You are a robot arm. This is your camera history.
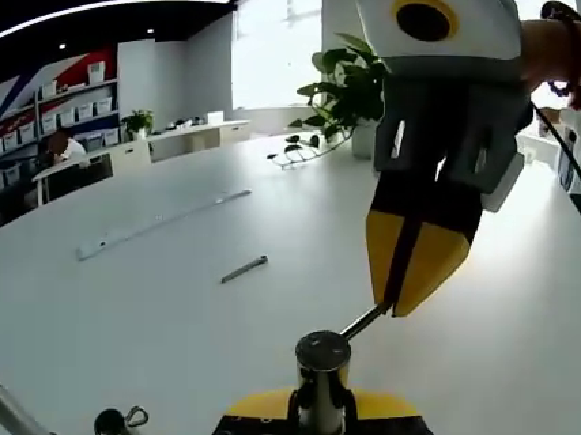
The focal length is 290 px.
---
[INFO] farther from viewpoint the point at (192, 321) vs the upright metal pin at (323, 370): The point at (192, 321)
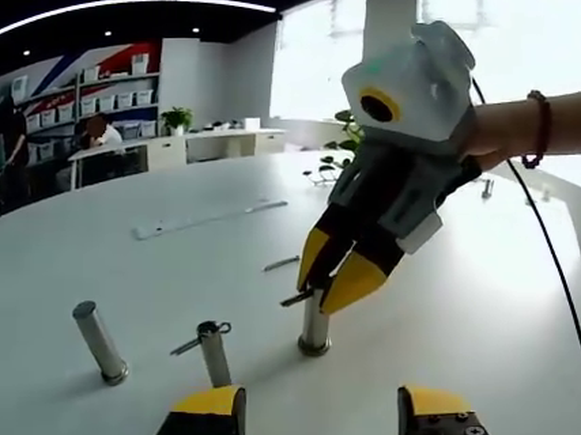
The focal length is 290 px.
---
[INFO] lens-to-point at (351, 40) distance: 2.965 m
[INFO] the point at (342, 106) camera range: 3.298 m
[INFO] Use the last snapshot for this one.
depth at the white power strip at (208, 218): 0.491 m
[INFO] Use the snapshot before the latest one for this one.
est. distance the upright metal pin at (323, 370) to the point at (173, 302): 0.177 m
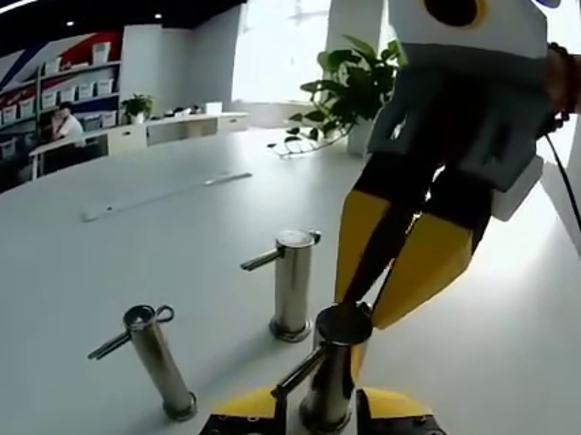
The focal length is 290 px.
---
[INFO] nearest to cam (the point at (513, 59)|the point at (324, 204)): The point at (513, 59)
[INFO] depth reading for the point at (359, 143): 0.773 m
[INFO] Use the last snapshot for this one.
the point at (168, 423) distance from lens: 0.105 m
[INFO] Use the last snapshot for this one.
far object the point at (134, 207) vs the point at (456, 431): The point at (134, 207)
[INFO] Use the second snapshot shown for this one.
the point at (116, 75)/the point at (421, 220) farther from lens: The point at (116, 75)
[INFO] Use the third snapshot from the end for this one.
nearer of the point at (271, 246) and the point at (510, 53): The point at (510, 53)
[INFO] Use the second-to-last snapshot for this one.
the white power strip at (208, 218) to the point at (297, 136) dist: 3.697 m
